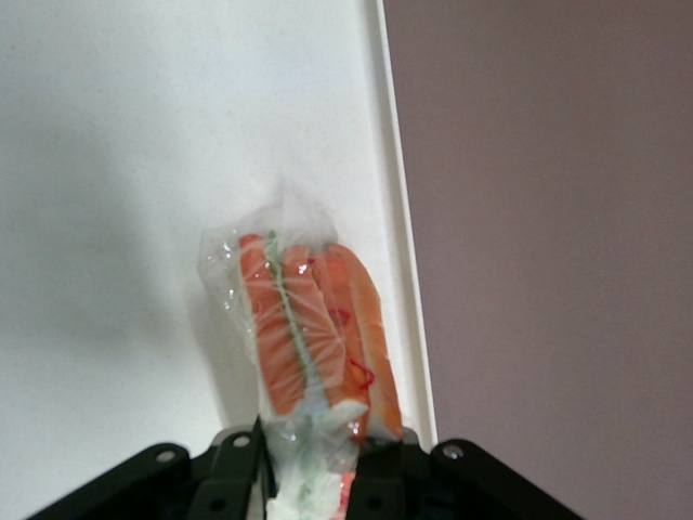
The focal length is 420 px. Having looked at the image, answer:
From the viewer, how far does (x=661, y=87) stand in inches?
11.64

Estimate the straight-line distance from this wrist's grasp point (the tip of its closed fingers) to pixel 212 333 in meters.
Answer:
0.071

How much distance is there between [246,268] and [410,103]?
0.130m

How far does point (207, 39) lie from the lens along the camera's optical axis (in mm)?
185

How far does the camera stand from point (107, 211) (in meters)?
0.176

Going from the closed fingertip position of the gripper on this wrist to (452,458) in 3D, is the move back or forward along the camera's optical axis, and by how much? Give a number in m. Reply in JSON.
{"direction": "back", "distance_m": 0.054}

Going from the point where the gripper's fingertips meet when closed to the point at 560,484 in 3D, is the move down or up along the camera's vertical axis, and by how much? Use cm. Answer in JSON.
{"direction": "down", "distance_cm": 10.3}

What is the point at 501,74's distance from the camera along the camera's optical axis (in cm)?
24.5

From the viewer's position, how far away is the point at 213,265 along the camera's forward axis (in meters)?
0.191

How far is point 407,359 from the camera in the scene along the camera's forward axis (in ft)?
0.769

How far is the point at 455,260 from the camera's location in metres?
0.243

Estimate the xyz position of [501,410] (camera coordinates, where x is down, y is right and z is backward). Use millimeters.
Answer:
(95, 96, -264)

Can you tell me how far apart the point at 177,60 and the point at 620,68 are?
0.281 m

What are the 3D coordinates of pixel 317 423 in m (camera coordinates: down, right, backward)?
(0.046, -0.010, -0.119)

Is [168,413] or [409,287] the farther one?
[409,287]

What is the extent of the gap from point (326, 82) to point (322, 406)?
156 millimetres

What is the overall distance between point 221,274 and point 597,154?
9.96 inches

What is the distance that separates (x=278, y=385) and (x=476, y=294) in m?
0.158

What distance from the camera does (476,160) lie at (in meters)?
0.243

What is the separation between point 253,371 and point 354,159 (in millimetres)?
117

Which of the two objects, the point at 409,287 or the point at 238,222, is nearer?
the point at 238,222

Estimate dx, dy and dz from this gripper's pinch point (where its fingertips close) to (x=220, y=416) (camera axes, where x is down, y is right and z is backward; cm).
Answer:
(2.1, -5.3, -4.4)

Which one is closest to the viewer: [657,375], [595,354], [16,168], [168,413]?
[16,168]

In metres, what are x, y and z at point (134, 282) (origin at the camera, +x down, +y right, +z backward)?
(0.009, -0.095, -0.182)

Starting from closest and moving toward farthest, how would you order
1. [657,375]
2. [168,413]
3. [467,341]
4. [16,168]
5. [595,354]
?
[16,168]
[168,413]
[467,341]
[595,354]
[657,375]

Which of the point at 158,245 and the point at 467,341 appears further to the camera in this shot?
the point at 467,341

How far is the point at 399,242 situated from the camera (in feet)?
0.744
